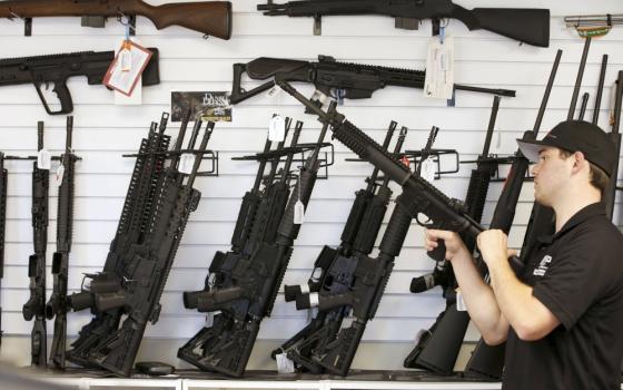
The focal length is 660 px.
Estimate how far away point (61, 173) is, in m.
3.707
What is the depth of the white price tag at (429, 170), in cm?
348.2
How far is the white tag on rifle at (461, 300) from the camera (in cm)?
324.0
